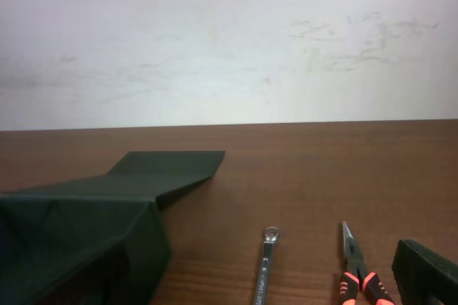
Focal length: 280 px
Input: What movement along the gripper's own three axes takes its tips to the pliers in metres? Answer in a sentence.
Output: Shift 0.091m to the right, 0.145m down and 0.113m forward.
